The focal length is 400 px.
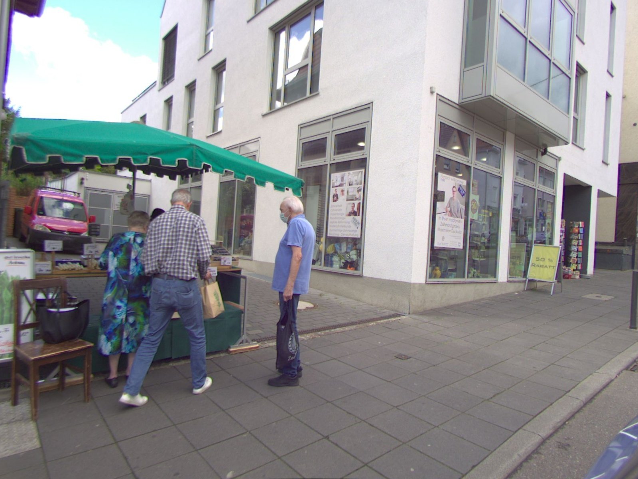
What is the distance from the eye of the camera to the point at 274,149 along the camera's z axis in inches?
416

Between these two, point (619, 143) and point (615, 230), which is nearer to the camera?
point (619, 143)

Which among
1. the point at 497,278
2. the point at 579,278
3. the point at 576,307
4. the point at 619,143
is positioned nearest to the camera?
the point at 576,307

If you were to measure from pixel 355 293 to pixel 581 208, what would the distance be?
9903mm

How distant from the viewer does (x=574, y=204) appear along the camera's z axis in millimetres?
13527

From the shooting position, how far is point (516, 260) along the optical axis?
35.3 ft

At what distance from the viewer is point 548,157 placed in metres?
10.6

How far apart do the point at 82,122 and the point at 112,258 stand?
1247 millimetres

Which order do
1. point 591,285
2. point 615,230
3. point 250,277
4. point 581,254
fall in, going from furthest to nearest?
point 615,230 > point 581,254 > point 591,285 > point 250,277

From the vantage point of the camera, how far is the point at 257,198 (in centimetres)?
1109

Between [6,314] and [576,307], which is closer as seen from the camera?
[6,314]

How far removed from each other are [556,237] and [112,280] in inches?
440

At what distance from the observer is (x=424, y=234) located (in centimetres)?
713

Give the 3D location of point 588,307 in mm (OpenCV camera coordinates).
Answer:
(5234, 1274, 7752)

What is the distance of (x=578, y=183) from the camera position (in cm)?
1348

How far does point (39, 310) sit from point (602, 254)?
62.6ft

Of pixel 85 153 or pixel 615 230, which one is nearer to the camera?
pixel 85 153

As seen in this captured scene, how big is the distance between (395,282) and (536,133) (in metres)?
5.80

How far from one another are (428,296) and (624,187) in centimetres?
1526

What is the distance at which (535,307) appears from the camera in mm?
7574

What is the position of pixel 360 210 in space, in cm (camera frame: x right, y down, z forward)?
(84, -57, 806)

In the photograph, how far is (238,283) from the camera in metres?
5.15

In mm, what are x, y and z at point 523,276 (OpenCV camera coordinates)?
(5079, 885, 9876)
